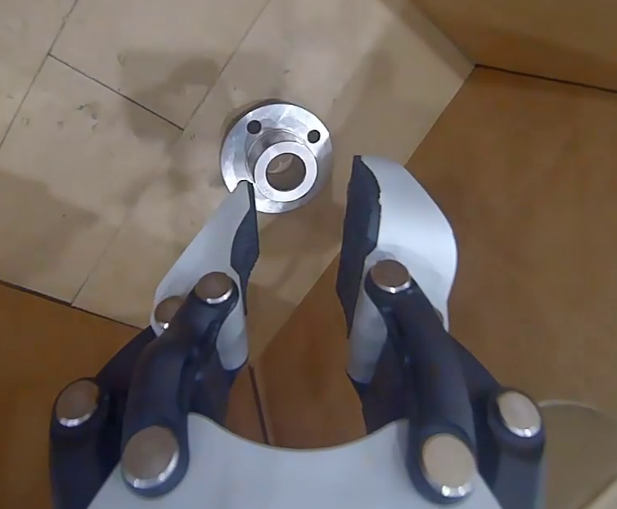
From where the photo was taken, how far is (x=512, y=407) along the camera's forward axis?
7.3 cm

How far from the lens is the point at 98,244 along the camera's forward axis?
194 mm

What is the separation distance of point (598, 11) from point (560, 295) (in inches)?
3.47

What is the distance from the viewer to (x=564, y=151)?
14.4 centimetres

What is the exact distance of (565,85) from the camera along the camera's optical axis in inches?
5.92

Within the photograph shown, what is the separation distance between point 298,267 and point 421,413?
0.169 meters

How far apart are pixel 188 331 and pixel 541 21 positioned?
0.146 m

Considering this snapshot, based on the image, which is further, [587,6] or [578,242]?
[578,242]

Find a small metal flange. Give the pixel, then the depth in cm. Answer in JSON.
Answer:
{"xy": [276, 166], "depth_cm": 18.5}

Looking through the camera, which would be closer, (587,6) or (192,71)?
(587,6)

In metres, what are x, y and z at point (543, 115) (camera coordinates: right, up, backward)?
(0.098, 0.057, -0.155)

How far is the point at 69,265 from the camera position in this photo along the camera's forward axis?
195mm

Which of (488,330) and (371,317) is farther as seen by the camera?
(488,330)

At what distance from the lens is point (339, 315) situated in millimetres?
218

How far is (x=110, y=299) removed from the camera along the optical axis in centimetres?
21.1

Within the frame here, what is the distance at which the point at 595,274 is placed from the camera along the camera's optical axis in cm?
12.4

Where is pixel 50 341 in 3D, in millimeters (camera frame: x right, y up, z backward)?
(-121, -41, -185)
